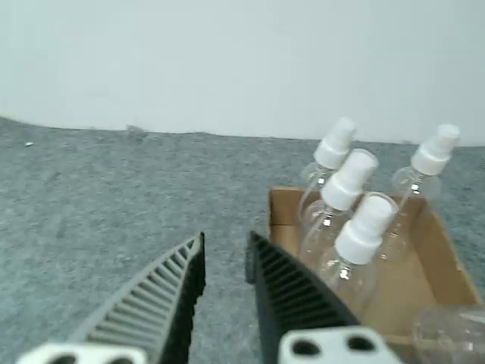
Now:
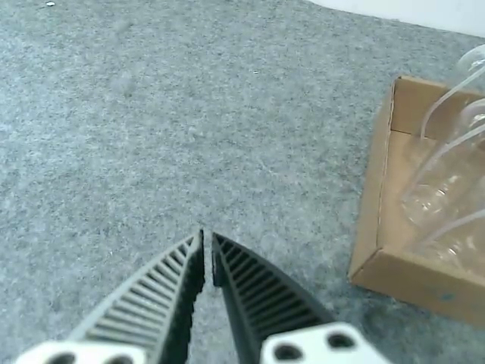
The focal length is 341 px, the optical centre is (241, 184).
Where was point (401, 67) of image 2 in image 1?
[281, 173]
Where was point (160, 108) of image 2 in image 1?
[88, 243]
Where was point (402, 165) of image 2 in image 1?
[294, 251]
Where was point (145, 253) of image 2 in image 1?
out of view
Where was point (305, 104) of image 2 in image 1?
[212, 216]
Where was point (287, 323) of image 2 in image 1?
on the gripper
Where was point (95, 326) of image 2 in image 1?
on the gripper
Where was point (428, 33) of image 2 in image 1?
[297, 144]
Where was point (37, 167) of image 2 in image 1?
out of view
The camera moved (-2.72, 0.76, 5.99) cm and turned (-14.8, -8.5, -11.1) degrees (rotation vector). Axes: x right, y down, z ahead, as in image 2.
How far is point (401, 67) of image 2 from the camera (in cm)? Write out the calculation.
Match in image 1: (281, 173)
Lens distortion: small
Corrected for the turn = (281, 173) rotated by (14.8, 8.5, 11.1) degrees = (347, 95)
Parallax in x = 347 - 401 = -54 px
Pixels from centre = 347 - 241 = 106 px
Depth = (focal length * move right - pixels from centre * move ahead) / parallax = (341 * (-2.72) - 106 * 5.99) / (-54) = (-927.52 - 634.94) / (-54) = -1562.46 / (-54) = 28.9 cm
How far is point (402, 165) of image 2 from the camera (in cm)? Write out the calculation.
Match in image 1: (294, 251)
Lens distortion: small
Corrected for the turn = (294, 251) rotated by (14.8, 8.5, 11.1) degrees = (340, 177)
Parallax in x = 340 - 402 = -62 px
Pixels from centre = 340 - 241 = 99 px
Depth = (focal length * move right - pixels from centre * move ahead) / parallax = (341 * (-2.72) - 99 * 5.99) / (-62) = (-927.52 - 593.01) / (-62) = -1520.53 / (-62) = 24.5 cm
